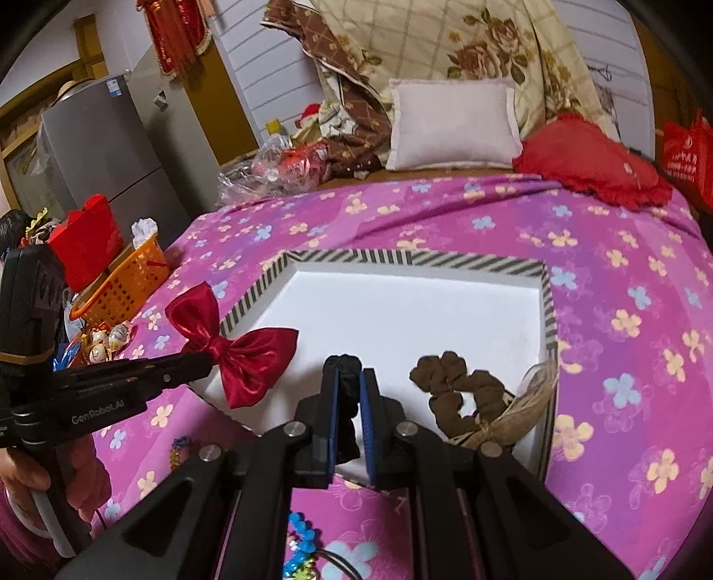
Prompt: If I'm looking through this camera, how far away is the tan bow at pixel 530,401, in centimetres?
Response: It's about 13.0 cm away.

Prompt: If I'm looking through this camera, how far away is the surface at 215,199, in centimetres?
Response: It's about 151.8 cm away.

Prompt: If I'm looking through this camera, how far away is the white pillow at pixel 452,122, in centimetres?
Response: It's about 60.1 cm away.

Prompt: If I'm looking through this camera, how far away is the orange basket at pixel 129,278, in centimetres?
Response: It's about 50.8 cm away.

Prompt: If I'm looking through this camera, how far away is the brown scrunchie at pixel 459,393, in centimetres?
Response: It's about 17.4 cm away.

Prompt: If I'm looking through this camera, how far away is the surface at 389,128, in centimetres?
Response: It's about 73.6 cm away.

